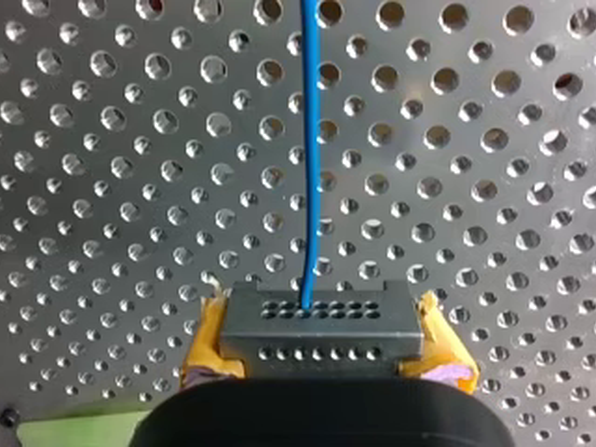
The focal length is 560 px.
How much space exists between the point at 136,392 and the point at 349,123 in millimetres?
184

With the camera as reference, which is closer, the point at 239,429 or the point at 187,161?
the point at 239,429

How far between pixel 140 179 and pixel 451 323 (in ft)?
0.48

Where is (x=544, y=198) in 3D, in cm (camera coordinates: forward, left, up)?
(21.0, -9.3, 0.9)

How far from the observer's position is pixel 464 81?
0.19m

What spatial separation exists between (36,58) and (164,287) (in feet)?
0.35

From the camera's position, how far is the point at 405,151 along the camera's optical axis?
0.678 feet

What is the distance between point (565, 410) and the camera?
0.859ft

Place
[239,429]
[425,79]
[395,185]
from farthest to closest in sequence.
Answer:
[395,185] > [425,79] > [239,429]

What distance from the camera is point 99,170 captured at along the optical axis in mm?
227

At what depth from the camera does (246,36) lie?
19.3 centimetres

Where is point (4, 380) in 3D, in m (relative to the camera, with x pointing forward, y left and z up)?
(0.301, 0.156, -0.084)

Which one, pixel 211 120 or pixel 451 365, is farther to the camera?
pixel 211 120

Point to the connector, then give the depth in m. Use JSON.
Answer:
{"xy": [315, 323], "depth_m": 0.113}

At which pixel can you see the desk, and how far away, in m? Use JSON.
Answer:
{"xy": [518, 187], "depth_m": 0.208}

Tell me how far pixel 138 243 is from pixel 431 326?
0.16m

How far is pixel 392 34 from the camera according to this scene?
18.7 centimetres

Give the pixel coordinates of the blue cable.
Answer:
(313,140)

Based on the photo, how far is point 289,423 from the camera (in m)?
0.08

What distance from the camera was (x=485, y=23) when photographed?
0.594 feet
